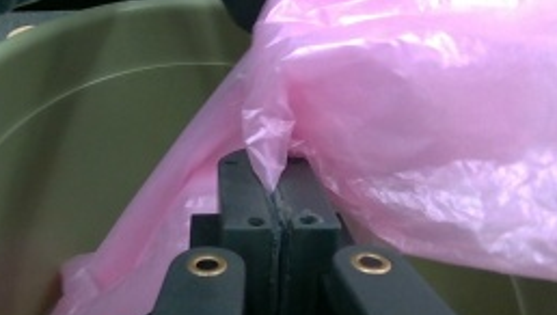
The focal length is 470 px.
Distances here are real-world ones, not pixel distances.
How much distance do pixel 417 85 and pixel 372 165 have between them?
0.061ft

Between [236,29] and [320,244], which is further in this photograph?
[236,29]

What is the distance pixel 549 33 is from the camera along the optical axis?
0.100 meters

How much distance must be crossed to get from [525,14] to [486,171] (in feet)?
0.106

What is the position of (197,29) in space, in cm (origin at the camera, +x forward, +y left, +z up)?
(21.3, 3.7, 5.9)

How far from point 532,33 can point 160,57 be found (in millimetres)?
156

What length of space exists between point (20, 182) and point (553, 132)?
0.179 m

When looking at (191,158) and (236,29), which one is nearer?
(191,158)

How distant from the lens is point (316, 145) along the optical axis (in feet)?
0.334

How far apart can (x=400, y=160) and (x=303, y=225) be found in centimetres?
3.2

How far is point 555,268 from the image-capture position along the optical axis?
9.9 cm

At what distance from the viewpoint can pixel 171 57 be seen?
216 mm

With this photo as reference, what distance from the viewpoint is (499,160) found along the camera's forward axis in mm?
102

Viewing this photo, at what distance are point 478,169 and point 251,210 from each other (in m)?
0.050

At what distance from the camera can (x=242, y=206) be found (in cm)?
8.4

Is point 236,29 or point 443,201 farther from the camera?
point 236,29

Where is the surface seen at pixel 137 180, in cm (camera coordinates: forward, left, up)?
(24.0, 7.4, -1.2)

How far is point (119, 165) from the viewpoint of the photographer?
229 mm

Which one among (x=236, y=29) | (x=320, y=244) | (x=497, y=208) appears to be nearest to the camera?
(x=320, y=244)

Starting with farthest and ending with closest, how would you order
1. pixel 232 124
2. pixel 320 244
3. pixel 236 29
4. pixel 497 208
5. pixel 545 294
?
pixel 236 29 > pixel 545 294 > pixel 232 124 > pixel 497 208 > pixel 320 244

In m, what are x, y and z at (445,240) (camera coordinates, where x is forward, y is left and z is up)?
(0.101, -0.034, -0.017)

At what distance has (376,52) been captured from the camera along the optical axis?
0.091 metres

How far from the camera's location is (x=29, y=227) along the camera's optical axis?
19.2 centimetres
